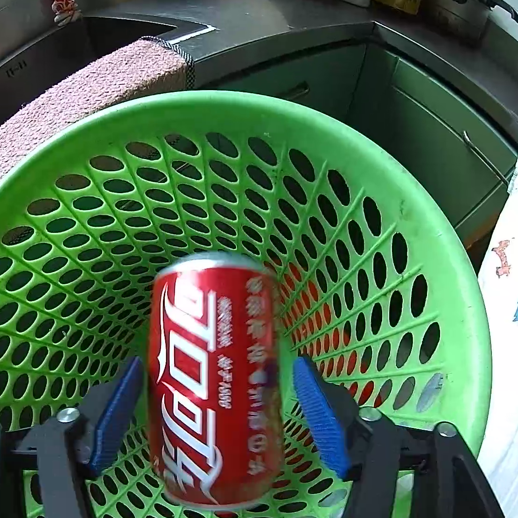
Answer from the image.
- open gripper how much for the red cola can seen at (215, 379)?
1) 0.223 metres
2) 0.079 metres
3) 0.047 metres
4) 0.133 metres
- 3
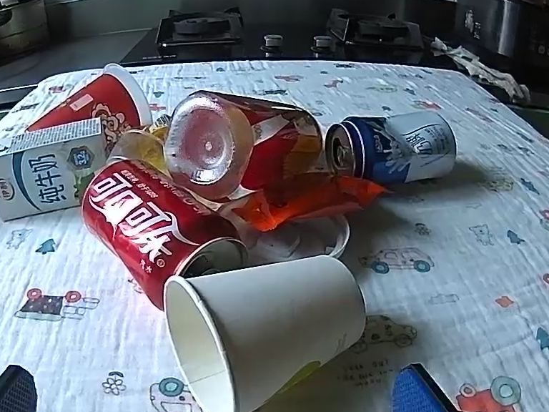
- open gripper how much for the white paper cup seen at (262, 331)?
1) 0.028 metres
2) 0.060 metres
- 2
